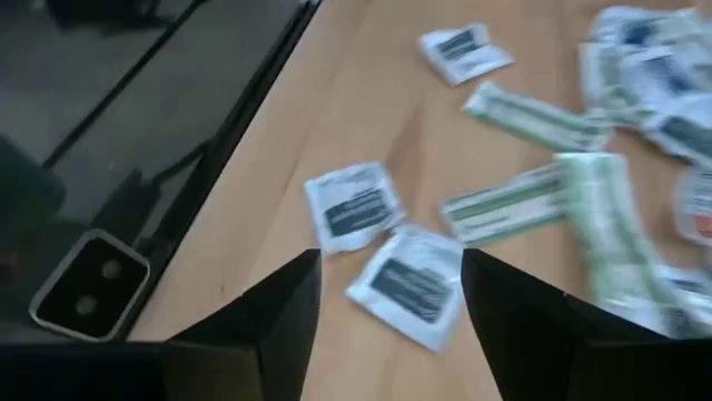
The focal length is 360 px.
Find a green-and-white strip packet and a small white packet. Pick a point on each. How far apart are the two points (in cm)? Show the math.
Green-and-white strip packet: at (567, 131), depth ≈ 22.5 cm
Small white packet: at (406, 287), depth ≈ 18.3 cm
Difference across the image ≈ 13.8 cm
Depth difference = 22.5 − 18.3 = 4.2 cm
Straight-line distance = √(difference across the image² + depth difference²) = √(13.8² + 4.2²) = 14.4 cm
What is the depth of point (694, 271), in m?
0.167
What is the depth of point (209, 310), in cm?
19.2
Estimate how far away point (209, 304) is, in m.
0.193
